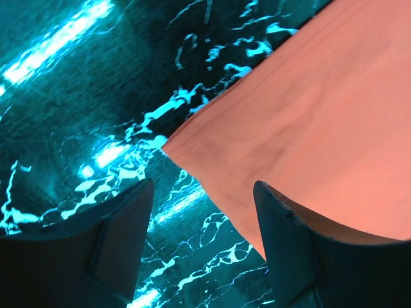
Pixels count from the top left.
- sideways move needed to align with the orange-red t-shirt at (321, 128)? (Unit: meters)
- Right 0.10 m
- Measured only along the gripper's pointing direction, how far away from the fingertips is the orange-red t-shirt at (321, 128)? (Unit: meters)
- Around 0.07 m
